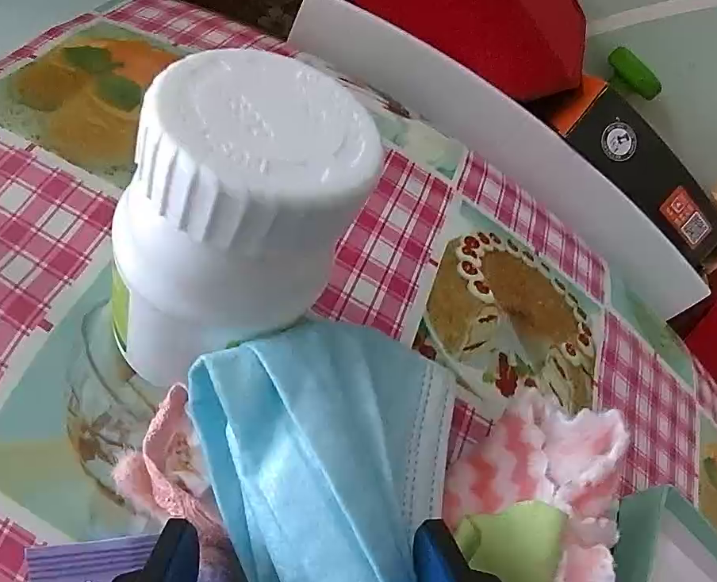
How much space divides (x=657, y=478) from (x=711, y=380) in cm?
16.9

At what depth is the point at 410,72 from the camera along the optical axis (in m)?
0.336

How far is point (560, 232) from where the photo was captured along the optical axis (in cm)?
30.7

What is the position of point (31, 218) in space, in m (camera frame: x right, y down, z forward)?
(-0.125, -0.036, 0.160)

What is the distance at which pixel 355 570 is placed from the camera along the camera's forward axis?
9.2 cm

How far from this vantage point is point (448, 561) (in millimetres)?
88

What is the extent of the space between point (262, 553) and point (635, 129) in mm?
368

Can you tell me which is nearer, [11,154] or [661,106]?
[11,154]

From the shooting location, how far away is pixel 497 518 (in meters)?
0.120

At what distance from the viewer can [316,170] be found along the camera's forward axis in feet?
0.288

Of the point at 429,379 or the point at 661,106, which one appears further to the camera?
the point at 661,106

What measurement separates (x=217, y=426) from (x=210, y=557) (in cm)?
4.2

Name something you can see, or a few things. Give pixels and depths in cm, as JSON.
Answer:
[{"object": "blue face mask", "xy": [328, 495], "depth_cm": 9.8}, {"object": "white-capped bottle", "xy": [241, 210], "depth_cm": 8.2}]

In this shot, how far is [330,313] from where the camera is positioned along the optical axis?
19.7 centimetres

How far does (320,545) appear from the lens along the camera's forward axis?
0.094 metres

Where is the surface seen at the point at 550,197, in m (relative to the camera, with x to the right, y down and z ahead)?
(0.149, -0.078, 0.357)

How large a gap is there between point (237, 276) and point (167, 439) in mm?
59

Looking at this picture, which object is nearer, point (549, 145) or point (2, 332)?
point (2, 332)
